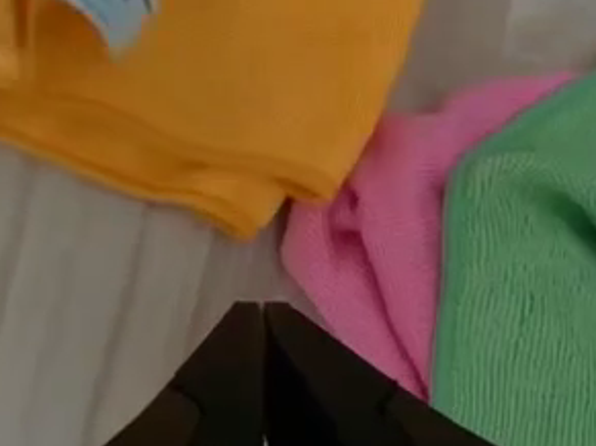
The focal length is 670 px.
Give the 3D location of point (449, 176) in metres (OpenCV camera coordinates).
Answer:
(0.046, -0.014, 0.213)

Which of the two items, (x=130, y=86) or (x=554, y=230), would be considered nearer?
(x=130, y=86)

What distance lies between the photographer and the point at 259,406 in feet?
0.228

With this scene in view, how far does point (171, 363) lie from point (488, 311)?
0.101 metres

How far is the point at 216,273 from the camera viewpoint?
0.733 feet

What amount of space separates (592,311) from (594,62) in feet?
0.366

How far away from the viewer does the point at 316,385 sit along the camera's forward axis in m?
0.075

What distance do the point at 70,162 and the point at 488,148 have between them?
0.133m

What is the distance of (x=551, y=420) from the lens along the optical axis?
0.683 ft

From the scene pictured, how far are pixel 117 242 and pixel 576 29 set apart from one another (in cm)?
19.6

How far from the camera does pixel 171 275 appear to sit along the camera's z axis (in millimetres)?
219

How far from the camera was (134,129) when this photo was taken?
198 millimetres

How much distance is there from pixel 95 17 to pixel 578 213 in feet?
0.514

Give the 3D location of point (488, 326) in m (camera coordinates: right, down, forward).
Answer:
(0.055, 0.031, 0.205)

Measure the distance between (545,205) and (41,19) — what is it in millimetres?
157

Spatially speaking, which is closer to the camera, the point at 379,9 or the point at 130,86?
the point at 130,86

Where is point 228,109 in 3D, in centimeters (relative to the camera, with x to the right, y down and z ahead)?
(-2.2, -3.5, 20.3)

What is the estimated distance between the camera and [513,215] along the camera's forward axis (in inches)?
8.21

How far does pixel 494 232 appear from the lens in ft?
0.680

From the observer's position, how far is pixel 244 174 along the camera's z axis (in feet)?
0.676
